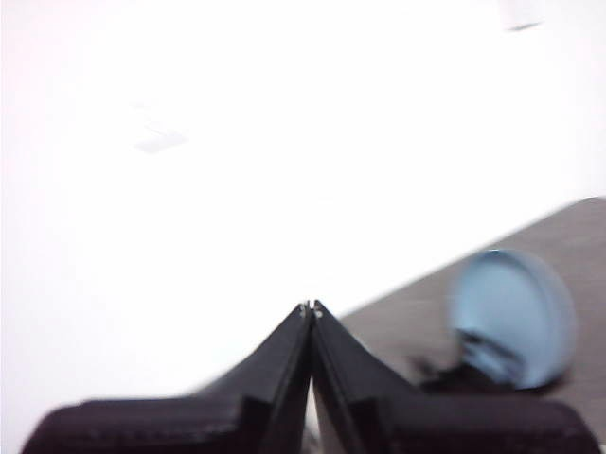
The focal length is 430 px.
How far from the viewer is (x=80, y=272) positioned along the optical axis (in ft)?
2.530

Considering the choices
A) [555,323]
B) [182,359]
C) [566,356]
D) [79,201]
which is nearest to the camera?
[555,323]

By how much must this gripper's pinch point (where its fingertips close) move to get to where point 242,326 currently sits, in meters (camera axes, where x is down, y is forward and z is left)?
(0.181, 0.768, 0.140)

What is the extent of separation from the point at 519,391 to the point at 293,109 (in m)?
0.610

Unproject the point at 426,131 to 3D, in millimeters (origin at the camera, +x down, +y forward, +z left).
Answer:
(-212, 950, -257)

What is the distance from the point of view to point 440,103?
3.100ft

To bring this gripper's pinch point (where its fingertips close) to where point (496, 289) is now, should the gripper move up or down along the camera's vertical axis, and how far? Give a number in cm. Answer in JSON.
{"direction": "down", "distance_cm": 6.6}

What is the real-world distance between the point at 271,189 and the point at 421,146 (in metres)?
0.355

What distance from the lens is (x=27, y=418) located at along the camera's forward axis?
0.790 metres

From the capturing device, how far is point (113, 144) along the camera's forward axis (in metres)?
0.747

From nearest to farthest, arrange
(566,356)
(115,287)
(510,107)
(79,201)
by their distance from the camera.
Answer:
(566,356) → (79,201) → (115,287) → (510,107)

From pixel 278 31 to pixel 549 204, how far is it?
0.803 m

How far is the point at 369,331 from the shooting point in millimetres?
866

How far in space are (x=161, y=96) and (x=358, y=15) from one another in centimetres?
40.8

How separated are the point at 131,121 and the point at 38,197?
0.199 meters

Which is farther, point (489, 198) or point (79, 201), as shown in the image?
point (489, 198)

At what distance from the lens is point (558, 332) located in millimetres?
540

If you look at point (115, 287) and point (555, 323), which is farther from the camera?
point (115, 287)

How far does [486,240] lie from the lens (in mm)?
1068

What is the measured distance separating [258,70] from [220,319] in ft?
1.622

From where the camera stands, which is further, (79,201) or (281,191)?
(281,191)

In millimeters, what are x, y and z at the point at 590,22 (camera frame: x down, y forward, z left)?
(-494, 1029, -673)

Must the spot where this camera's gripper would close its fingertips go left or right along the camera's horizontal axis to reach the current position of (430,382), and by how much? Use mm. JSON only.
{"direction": "right", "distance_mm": 186}

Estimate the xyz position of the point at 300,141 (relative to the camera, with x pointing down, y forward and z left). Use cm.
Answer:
(-17.3, 85.8, 1.9)

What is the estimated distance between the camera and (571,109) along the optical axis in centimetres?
107.2

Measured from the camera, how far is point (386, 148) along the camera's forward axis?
926mm

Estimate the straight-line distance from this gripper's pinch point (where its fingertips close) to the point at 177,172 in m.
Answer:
0.713
